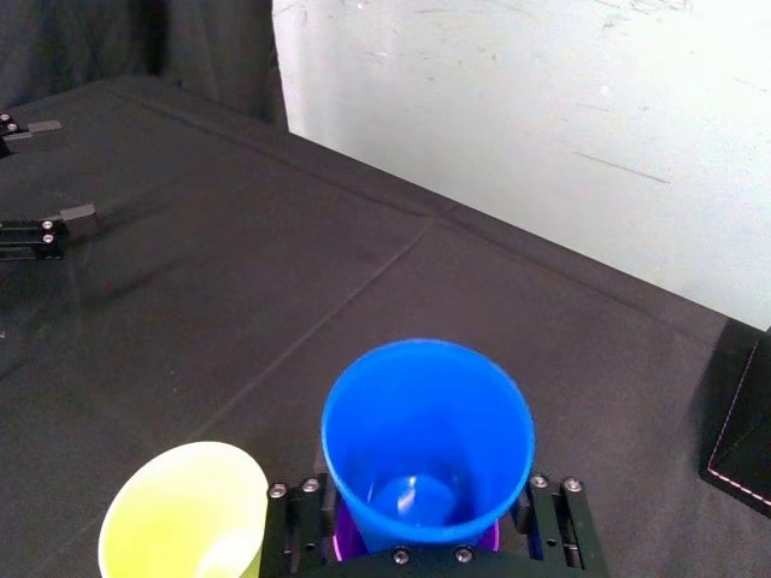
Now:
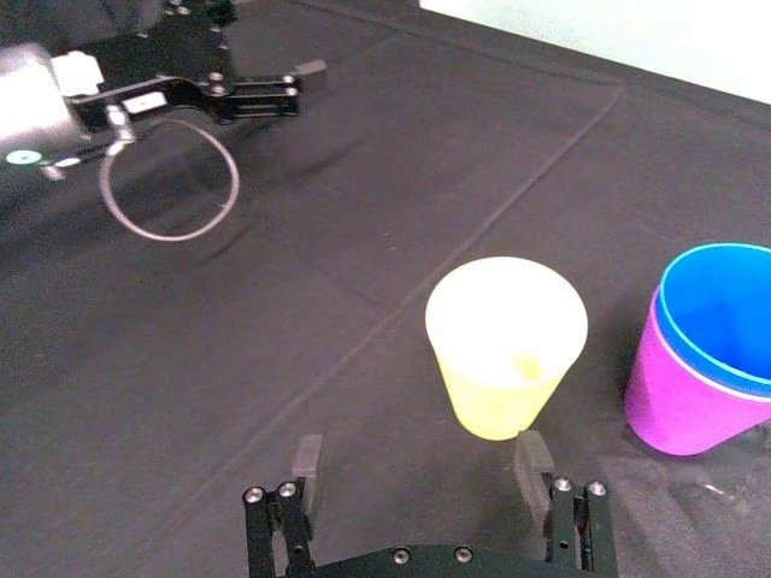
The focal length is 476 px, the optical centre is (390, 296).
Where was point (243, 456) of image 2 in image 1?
out of view
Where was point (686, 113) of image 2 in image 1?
[482, 247]
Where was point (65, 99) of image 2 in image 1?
out of view
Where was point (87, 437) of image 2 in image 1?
out of view
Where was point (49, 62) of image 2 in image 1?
out of view
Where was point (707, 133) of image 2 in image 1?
[497, 267]
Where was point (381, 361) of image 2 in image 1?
hidden
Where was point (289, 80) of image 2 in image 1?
[48, 225]
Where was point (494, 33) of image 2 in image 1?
[330, 156]
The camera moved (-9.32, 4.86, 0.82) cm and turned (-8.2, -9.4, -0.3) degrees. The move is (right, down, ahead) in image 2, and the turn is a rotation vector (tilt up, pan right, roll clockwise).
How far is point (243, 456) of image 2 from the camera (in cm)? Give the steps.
Same point in image 1: out of view, so can't triangulate
Estimated depth ≈ 25.8 cm
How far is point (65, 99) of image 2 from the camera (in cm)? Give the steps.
Same point in image 1: out of view, so can't triangulate
Estimated depth ≈ 26.4 cm
